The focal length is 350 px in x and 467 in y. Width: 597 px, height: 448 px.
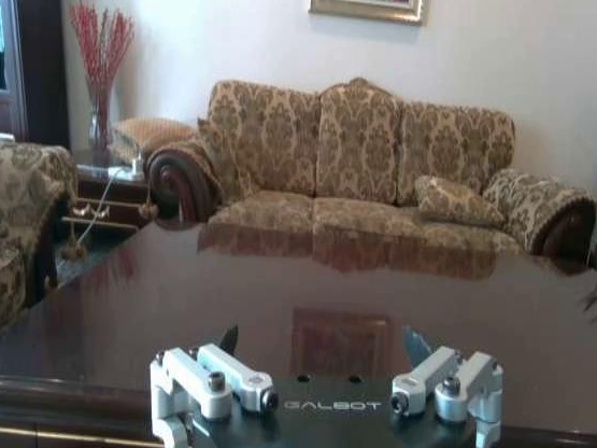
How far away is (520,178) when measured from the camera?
6.795 ft

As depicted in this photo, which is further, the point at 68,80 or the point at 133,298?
the point at 68,80

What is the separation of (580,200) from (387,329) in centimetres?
149.2

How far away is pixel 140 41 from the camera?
2.585 m

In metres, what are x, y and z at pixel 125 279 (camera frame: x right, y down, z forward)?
(-0.445, 0.106, 0.902)

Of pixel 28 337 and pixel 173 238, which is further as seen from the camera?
pixel 173 238

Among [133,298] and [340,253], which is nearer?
[133,298]

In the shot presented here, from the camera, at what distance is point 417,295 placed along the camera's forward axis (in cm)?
98.0

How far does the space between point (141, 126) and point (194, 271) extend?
1.582 m

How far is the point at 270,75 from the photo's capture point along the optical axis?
2589 millimetres

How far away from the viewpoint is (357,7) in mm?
2495

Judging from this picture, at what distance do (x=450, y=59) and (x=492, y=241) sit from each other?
48.21 inches

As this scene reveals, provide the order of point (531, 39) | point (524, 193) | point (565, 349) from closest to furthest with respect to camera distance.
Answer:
1. point (565, 349)
2. point (524, 193)
3. point (531, 39)

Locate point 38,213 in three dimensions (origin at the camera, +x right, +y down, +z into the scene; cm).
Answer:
(-94.7, -2.8, 127.6)

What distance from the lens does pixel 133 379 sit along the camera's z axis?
1.937 ft

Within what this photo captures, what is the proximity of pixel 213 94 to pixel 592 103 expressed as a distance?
2.725 meters

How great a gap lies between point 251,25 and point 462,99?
1601 millimetres

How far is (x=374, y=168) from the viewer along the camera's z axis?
2319 mm

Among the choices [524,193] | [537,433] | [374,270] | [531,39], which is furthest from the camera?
[531,39]

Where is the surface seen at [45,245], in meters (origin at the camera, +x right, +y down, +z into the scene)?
(-0.947, 0.059, 1.315)

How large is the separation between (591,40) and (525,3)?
51.6 cm

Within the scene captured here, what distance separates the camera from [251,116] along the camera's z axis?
91.99 inches

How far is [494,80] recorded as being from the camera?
252.0 centimetres
